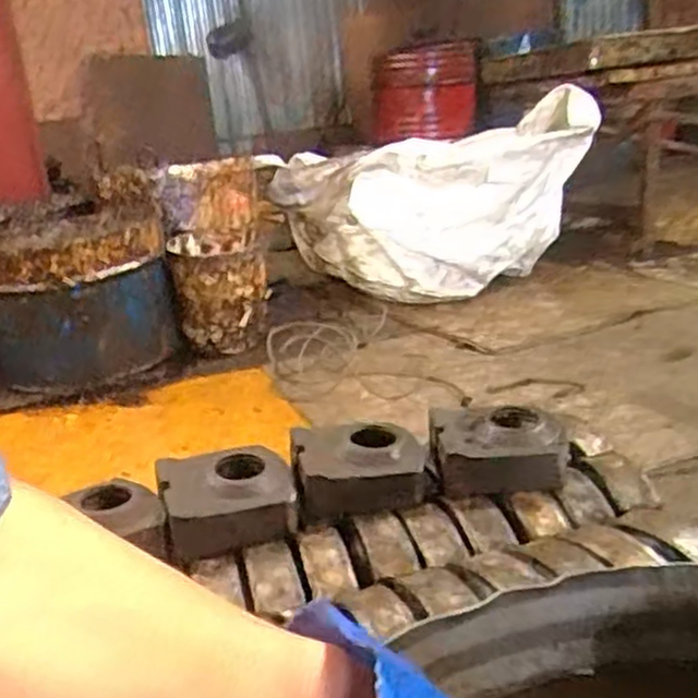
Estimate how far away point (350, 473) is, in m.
1.10
